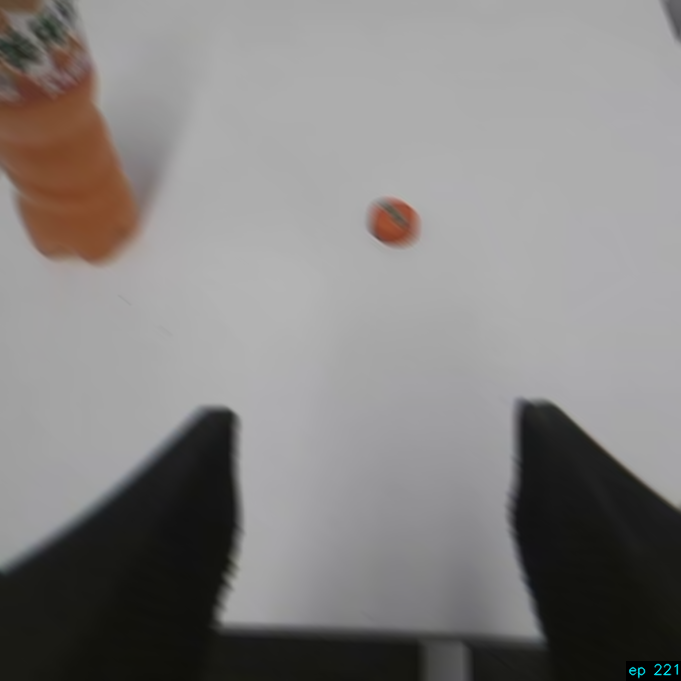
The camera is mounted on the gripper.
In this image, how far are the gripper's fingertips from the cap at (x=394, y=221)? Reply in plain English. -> 31.3 centimeters from the fingertips.
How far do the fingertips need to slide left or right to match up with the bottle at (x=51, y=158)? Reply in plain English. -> 14.9 centimeters left, more or less.
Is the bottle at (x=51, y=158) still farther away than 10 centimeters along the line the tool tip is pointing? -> yep
